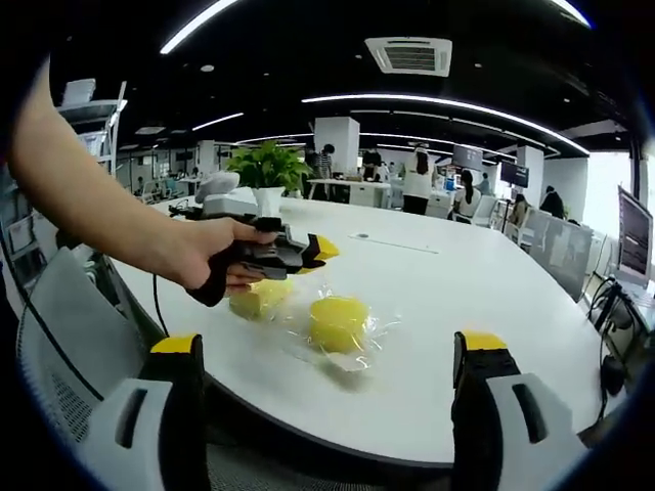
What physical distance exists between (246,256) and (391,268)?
0.351 m

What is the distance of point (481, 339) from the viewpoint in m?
0.082

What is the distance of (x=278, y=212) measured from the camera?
3.118 ft

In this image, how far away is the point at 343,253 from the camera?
1.840 ft

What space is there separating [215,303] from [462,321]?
35.7 cm

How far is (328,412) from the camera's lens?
0.163 m

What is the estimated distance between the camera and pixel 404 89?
308.0 centimetres

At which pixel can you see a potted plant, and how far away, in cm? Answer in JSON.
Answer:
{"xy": [268, 168], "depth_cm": 77.7}

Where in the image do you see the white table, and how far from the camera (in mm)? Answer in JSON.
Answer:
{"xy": [461, 287], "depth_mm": 396}

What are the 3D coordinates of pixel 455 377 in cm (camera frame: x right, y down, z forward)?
(6.0, 6.5, 7.4)

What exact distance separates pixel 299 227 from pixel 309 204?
51.0 cm

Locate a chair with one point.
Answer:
(87, 317)

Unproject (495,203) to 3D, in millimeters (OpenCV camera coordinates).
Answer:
(2167, -503, 2169)

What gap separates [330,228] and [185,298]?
549 millimetres

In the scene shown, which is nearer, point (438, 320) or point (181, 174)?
point (438, 320)

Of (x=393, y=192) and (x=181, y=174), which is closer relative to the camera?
(x=393, y=192)

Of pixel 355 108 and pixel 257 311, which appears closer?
pixel 257 311

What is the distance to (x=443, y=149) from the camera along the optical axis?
5.488 m

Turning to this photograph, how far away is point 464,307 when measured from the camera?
1.084ft

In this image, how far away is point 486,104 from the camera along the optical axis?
2559 millimetres
